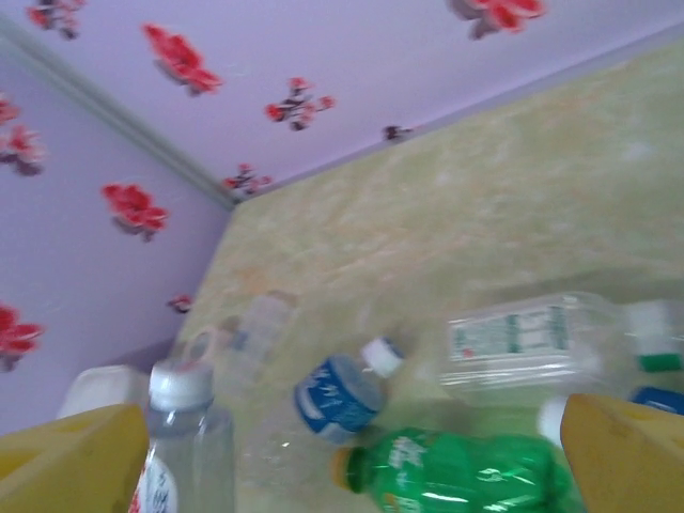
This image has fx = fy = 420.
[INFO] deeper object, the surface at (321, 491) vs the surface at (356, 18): surface at (356, 18)
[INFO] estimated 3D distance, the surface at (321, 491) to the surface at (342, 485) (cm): 6.5
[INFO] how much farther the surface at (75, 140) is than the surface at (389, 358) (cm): 33.1
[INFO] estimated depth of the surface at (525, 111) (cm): 43.3
